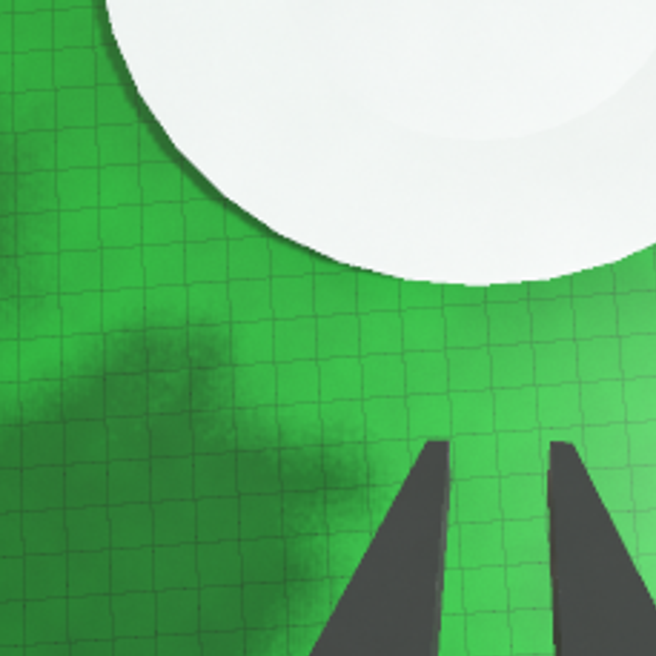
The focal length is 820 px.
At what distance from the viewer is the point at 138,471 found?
0.27 meters

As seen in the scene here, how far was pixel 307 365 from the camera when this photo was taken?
263mm

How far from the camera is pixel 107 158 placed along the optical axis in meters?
0.29

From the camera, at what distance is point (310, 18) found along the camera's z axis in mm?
272

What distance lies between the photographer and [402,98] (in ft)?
0.86

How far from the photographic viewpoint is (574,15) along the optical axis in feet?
0.83

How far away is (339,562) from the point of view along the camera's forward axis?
0.832 ft

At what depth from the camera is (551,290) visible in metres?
0.25
